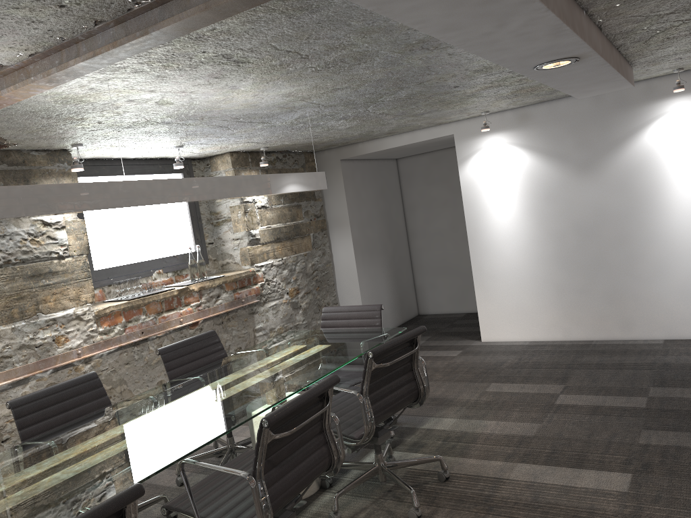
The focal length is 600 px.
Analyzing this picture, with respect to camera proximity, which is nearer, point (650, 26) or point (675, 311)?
point (650, 26)

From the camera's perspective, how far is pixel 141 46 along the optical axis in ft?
5.94

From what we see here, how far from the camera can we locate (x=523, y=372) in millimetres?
4723

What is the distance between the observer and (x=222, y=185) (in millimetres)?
3009

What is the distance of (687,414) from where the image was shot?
11.5 feet

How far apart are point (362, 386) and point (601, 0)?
1907 millimetres

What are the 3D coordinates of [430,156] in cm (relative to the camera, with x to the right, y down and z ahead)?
(103, -126, 731)

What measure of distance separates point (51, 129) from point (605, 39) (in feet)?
9.65

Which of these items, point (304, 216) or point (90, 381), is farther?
point (304, 216)

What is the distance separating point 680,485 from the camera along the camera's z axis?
2.75 meters

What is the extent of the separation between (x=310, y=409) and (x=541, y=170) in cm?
382

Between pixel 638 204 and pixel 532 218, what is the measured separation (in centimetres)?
87

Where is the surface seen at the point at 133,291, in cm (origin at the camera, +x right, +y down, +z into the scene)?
(-170, 26, 478)

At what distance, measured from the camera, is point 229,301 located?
16.8ft

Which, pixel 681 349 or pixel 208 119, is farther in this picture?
pixel 681 349

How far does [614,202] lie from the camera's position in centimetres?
507

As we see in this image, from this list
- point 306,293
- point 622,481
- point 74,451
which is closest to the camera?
point 74,451

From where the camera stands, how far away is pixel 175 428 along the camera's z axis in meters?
2.42

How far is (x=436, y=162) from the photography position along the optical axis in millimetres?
7271

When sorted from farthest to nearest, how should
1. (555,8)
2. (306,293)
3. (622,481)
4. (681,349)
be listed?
(306,293)
(681,349)
(622,481)
(555,8)

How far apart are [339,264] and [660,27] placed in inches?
162

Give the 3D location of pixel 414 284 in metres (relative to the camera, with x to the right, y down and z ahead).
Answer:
(0.89, 0.33, 7.67)

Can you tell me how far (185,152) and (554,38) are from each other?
134 inches
